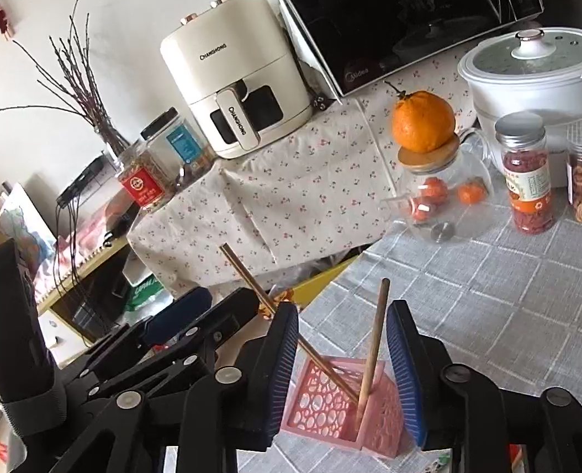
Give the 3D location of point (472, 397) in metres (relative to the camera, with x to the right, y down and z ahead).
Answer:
(0.039, 0.037, 0.062)

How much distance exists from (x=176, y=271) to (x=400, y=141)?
0.603 metres

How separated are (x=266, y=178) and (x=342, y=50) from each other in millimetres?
283

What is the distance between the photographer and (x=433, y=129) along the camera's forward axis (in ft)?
1.133

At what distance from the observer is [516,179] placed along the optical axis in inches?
12.27

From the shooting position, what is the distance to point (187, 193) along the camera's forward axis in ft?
2.235

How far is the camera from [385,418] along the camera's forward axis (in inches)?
10.05

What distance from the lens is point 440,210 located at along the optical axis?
0.472 meters

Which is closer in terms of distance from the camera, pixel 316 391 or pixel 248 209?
pixel 316 391

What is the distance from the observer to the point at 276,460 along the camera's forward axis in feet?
1.098

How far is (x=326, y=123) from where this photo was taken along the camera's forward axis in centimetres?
60.4

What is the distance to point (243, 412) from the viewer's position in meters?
0.072

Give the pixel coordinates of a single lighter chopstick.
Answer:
[372, 361]

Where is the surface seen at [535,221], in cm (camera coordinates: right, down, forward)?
(29.2, -1.7, 33.3)

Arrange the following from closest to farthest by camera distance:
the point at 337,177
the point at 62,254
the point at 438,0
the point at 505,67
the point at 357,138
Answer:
the point at 505,67
the point at 438,0
the point at 357,138
the point at 337,177
the point at 62,254

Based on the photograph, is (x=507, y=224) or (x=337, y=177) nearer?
(x=507, y=224)

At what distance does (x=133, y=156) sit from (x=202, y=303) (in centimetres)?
56.2

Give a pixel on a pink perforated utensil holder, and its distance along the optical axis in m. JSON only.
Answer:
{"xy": [342, 405], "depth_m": 0.260}

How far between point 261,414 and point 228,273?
71.1 centimetres
